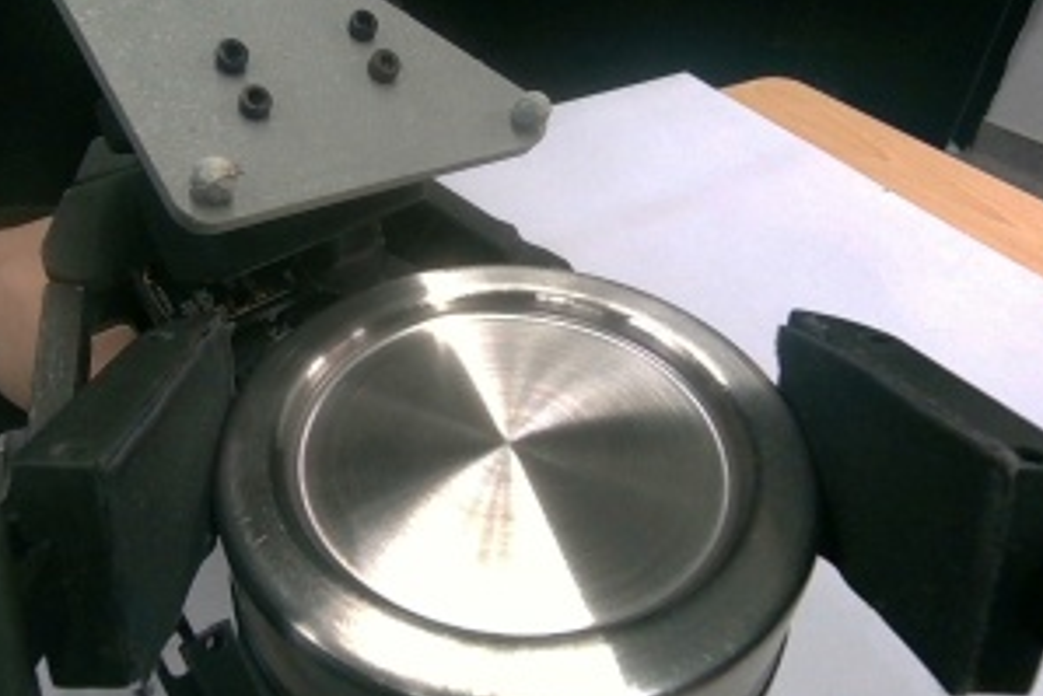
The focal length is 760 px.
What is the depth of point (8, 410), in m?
0.220
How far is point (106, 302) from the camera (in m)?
0.143
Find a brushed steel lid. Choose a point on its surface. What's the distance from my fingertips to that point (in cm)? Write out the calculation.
Where the fingertips would meet: at (496, 358), depth: about 11.2 cm
Brushed steel lid: at (516, 494), depth: about 7.7 cm
Forward = object depth - fingertip depth = 7.7 - 11.2 = -3.5 cm
Right of the fingertips: about -0.1 cm
Down from the fingertips: about 1.2 cm
Distance = sqrt(forward^2 + right^2 + down^2) = sqrt((-3.5)^2 + (-0.1)^2 + 1.2^2) = 3.7 cm
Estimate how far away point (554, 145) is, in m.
0.509
